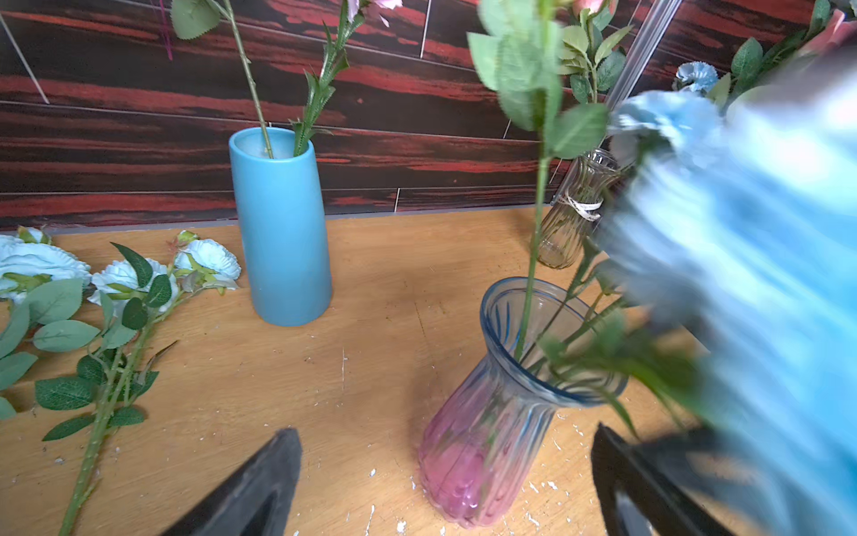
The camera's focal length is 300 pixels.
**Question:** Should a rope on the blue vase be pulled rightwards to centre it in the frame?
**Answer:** Yes.

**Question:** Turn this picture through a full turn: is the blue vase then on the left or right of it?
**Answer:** Left.

